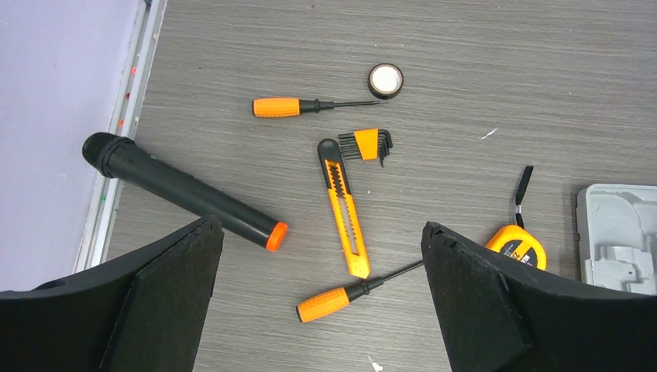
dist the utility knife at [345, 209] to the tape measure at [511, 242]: 17.9 cm.
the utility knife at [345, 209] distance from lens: 37.3 cm.
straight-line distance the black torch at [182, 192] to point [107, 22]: 26.7 cm.
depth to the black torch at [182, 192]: 35.8 cm.
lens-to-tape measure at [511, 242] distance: 35.1 cm.
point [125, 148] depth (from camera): 36.7 cm.
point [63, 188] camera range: 39.1 cm.
